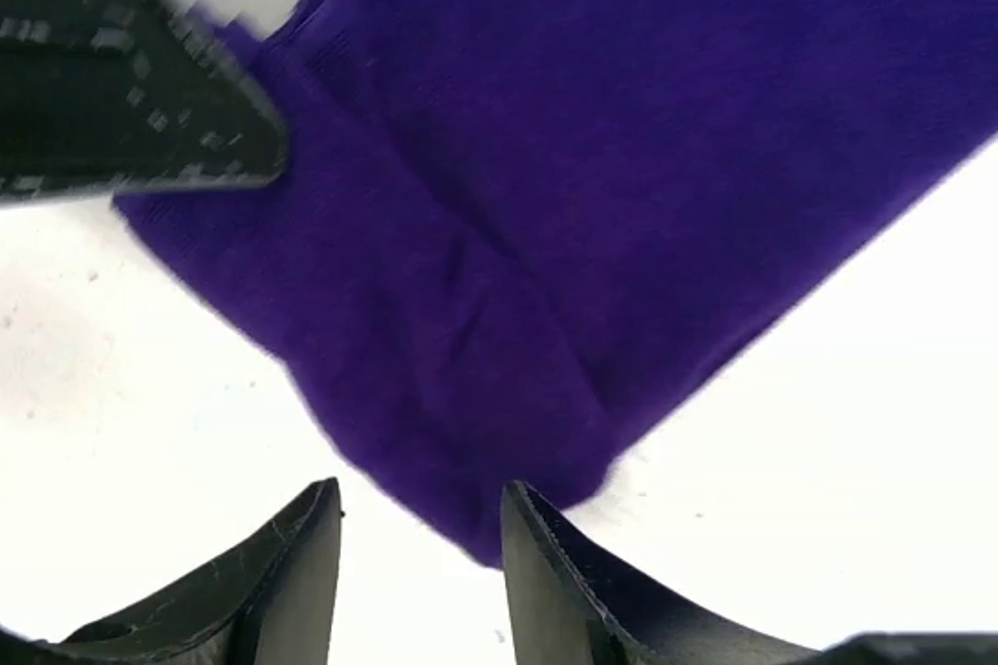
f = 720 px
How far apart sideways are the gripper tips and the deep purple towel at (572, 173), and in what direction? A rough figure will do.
4 centimeters right
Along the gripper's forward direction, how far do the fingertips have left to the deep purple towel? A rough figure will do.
9 centimeters
